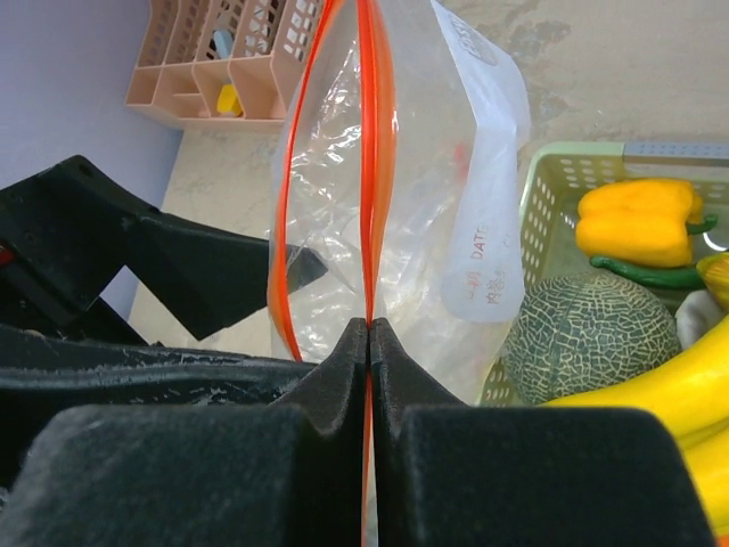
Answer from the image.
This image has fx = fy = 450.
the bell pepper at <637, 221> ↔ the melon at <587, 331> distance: 10.3 centimeters
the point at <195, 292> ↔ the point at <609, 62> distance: 42.9 centimeters
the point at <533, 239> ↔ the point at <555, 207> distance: 5.2 centimeters
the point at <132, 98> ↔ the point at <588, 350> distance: 76.5 centimeters
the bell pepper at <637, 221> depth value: 32.3 centimeters
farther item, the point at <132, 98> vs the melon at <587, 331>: the point at <132, 98>
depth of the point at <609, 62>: 41.9 centimeters
